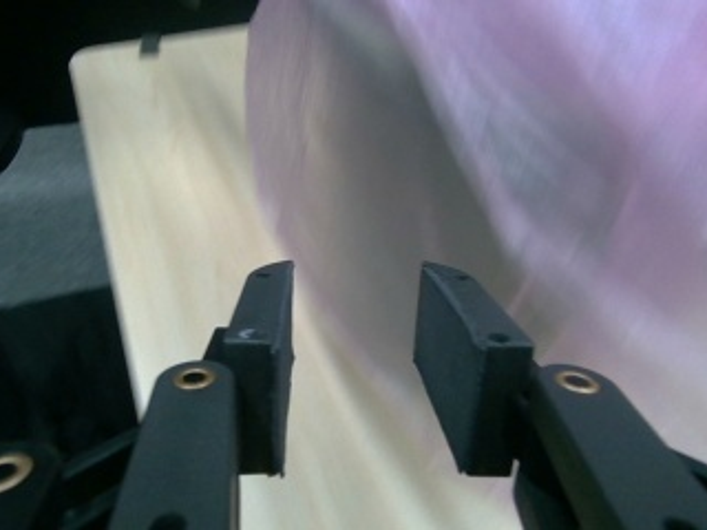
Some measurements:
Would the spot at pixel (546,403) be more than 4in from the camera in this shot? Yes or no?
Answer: no
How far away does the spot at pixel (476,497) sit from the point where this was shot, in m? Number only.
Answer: 0.251
